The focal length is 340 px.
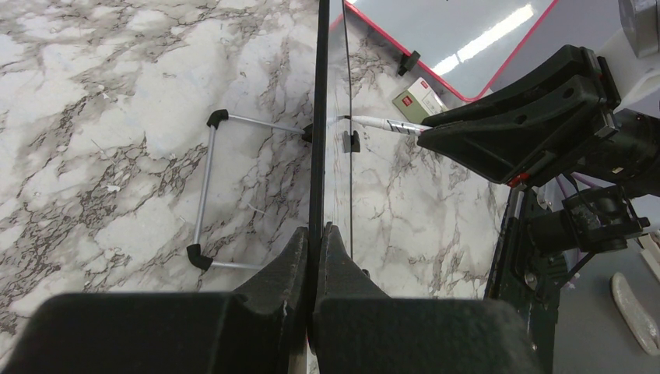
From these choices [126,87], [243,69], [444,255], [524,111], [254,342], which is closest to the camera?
[254,342]

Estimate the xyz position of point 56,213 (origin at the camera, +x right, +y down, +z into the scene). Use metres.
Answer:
(-0.200, 0.016, 0.241)

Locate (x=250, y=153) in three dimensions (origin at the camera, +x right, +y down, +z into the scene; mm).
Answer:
(-85, -39, 343)

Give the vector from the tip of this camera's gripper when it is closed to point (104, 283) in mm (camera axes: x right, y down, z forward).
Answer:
(-158, 48, 92)

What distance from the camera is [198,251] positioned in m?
0.28

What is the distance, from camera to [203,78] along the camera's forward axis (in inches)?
13.62

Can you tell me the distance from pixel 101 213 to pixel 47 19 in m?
0.18

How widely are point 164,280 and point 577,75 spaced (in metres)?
0.33

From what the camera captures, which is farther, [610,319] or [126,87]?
[610,319]

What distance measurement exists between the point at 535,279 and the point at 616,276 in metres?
0.29

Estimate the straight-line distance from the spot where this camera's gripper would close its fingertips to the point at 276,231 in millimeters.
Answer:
186

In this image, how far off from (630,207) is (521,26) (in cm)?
29.9

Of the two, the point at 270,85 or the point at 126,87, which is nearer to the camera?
the point at 126,87

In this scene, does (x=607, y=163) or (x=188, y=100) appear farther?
(x=188, y=100)

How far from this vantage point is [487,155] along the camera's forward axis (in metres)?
0.28

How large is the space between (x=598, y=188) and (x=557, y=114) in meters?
0.32

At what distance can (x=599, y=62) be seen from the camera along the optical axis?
9.21 inches

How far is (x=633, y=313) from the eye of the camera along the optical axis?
64.2cm

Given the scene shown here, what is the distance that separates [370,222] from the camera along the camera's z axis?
39.4 cm

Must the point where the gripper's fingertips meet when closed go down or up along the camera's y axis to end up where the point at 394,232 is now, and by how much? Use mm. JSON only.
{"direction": "down", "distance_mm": 31}

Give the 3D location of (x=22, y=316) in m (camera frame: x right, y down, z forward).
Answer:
(-0.197, 0.080, 0.212)

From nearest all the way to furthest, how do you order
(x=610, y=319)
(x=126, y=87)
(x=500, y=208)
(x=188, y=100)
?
(x=126, y=87) < (x=188, y=100) < (x=500, y=208) < (x=610, y=319)

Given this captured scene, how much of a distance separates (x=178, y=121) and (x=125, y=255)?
0.13 metres

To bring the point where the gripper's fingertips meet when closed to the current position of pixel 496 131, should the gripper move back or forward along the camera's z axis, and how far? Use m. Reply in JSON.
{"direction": "forward", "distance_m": 0.109}

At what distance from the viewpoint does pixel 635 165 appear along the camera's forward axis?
0.25m

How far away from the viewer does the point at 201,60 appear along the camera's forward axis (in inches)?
13.87

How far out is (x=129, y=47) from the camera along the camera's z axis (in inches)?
12.44
